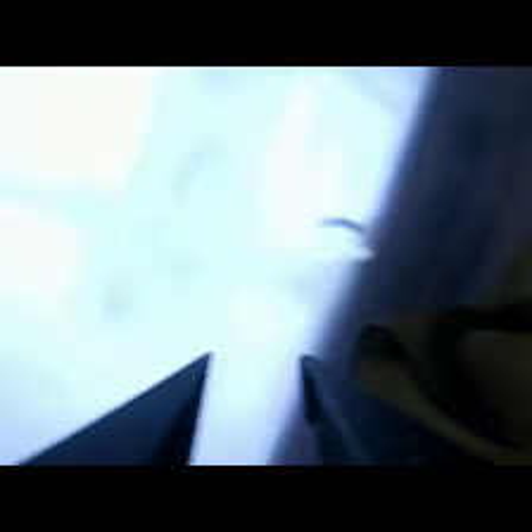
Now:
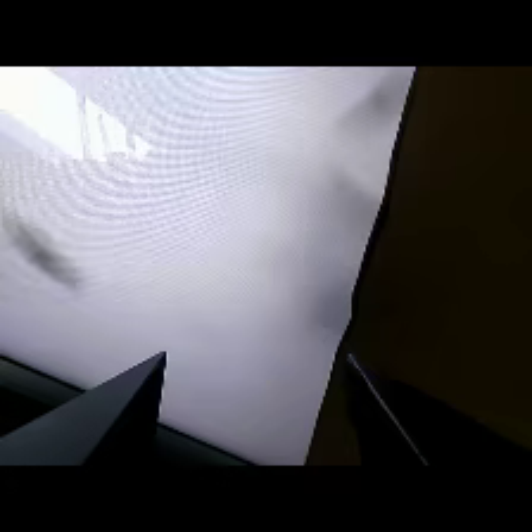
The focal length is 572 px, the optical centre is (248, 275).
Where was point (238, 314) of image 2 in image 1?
out of view
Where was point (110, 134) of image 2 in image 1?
out of view
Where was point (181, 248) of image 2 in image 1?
out of view
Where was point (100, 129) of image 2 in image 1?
out of view
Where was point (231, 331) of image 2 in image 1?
out of view
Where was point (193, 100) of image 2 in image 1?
out of view
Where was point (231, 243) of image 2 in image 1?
out of view
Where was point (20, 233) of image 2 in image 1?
out of view
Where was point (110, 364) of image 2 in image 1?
out of view
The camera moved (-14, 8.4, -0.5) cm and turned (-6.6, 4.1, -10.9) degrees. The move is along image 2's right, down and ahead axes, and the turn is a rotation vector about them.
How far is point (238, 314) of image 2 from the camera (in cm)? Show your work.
In image 1: out of view, so can't triangulate
Estimated depth ≈ 28.3 cm
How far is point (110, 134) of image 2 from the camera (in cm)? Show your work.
In image 1: out of view, so can't triangulate
Estimated depth ≈ 23.7 cm
